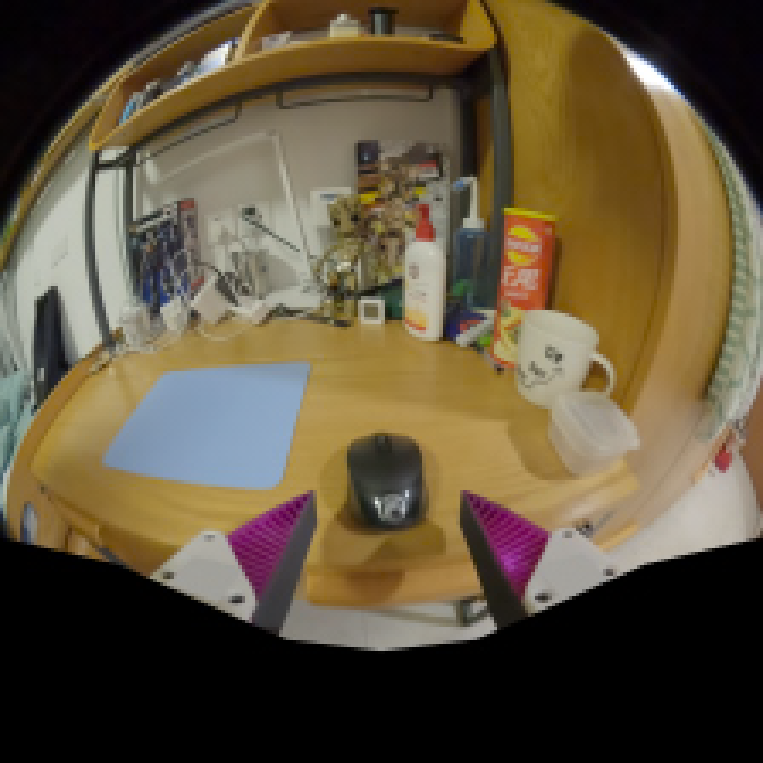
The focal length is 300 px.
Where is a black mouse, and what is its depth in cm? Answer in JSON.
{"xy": [386, 492], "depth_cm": 18.9}
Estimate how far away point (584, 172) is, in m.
0.222
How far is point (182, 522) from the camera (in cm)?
18.8
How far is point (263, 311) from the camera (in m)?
0.524
